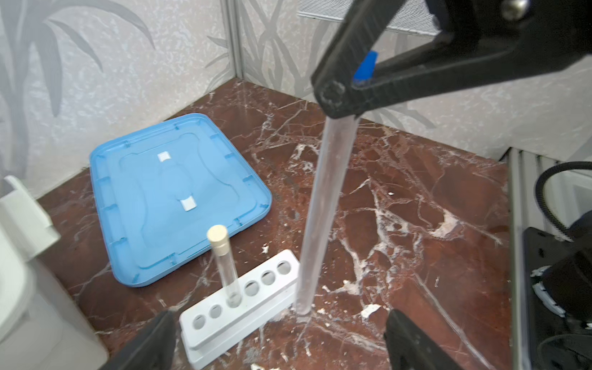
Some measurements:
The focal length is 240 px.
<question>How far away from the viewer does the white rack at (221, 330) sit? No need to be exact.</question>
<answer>0.25 m</answer>
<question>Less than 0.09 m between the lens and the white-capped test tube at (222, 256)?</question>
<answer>Nope</answer>
